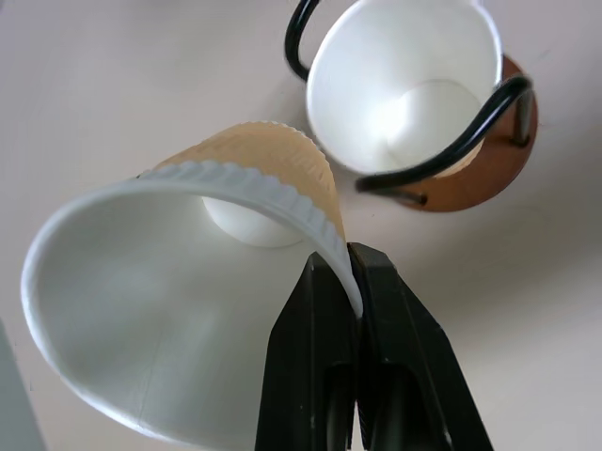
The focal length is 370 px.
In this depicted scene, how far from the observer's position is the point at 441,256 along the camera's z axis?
0.253m

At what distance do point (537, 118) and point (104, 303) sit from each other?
0.805ft

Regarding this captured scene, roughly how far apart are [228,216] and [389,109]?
0.509ft

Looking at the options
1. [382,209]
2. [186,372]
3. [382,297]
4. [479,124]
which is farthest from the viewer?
[382,209]

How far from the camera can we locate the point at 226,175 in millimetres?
61

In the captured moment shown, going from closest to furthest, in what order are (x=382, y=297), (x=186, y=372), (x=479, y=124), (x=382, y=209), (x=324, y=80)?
(x=382, y=297), (x=186, y=372), (x=479, y=124), (x=324, y=80), (x=382, y=209)

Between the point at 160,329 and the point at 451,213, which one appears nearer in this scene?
the point at 160,329

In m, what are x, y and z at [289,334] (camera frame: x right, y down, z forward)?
(-0.002, 0.018, 0.063)

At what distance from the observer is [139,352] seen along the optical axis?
0.299ft

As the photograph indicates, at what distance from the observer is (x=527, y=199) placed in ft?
0.755

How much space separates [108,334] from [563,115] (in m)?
0.258

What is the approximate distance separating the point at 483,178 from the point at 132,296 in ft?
0.658

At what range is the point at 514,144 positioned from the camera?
0.212 metres

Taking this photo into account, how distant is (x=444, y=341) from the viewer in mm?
62

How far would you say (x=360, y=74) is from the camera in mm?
215

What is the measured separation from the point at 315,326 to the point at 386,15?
173 mm

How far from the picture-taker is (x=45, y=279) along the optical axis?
0.067 m

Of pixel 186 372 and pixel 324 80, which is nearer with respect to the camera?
pixel 186 372

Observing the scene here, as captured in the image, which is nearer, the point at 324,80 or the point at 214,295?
the point at 214,295

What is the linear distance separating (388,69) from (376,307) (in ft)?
0.651

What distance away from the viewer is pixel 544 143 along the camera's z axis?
0.224 m

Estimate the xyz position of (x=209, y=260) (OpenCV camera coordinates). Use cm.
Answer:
(-3.3, 1.2, 13.2)

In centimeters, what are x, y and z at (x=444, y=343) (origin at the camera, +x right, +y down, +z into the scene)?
(2.4, 2.0, 6.2)
